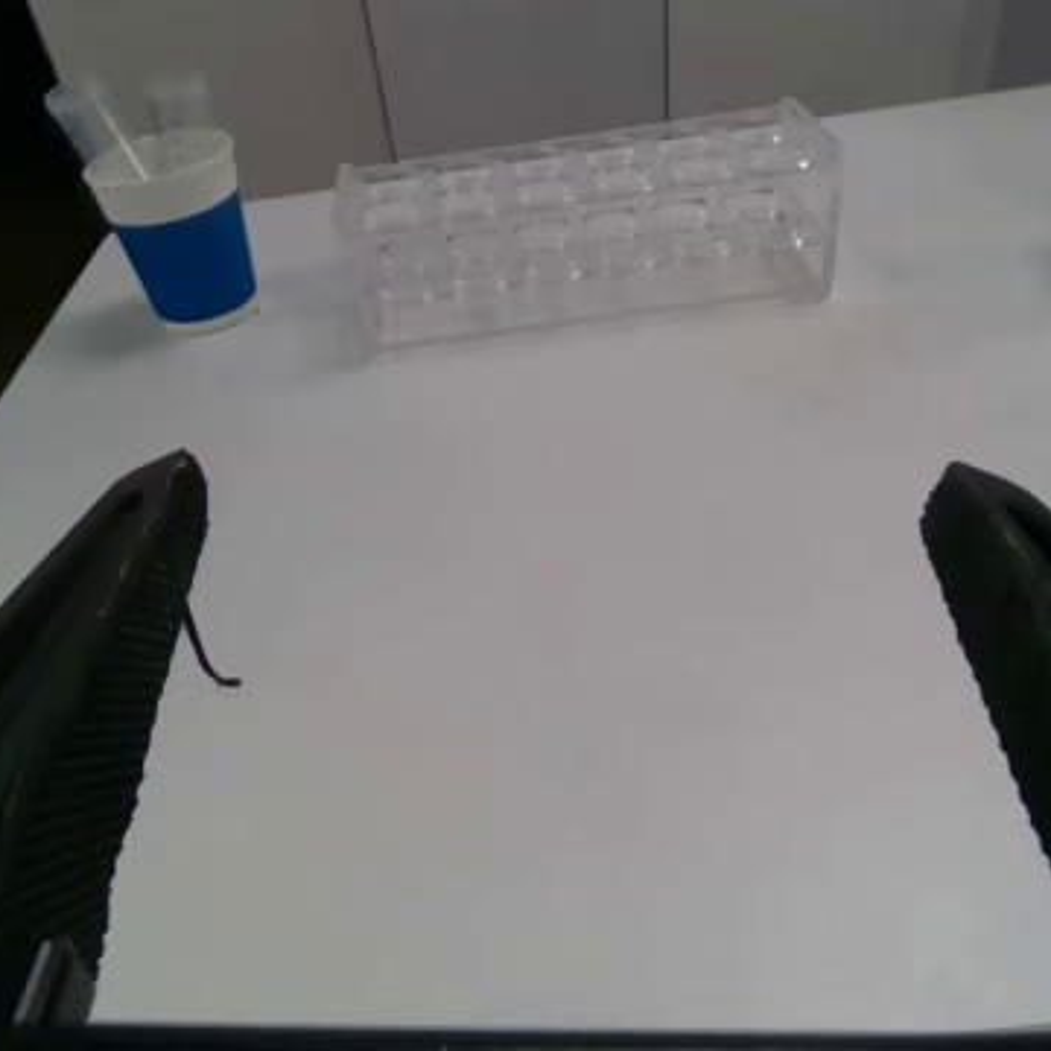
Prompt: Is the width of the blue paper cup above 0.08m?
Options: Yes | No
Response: No

